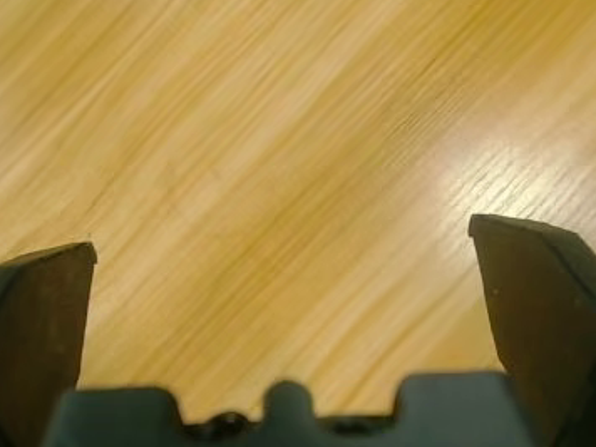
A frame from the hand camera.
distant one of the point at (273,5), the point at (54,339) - the point at (273,5)
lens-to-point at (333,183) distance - 25.7 cm
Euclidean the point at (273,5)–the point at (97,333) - 19.5 cm
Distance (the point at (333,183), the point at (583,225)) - 12.3 cm
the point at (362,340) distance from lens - 24.2 cm
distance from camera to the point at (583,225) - 24.6 cm
